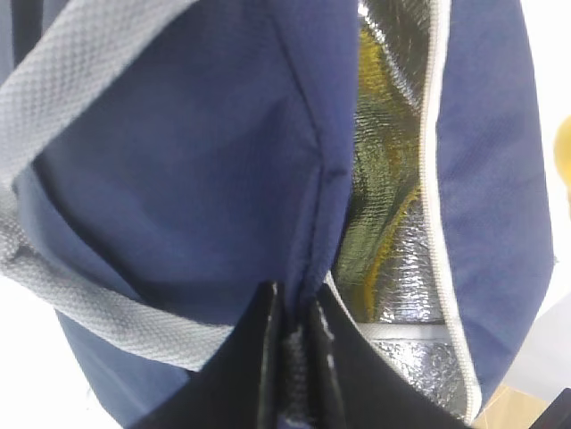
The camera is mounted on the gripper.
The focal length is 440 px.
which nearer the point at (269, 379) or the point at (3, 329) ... the point at (269, 379)
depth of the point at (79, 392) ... 10.7 in
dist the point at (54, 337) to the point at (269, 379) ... 9.2 in
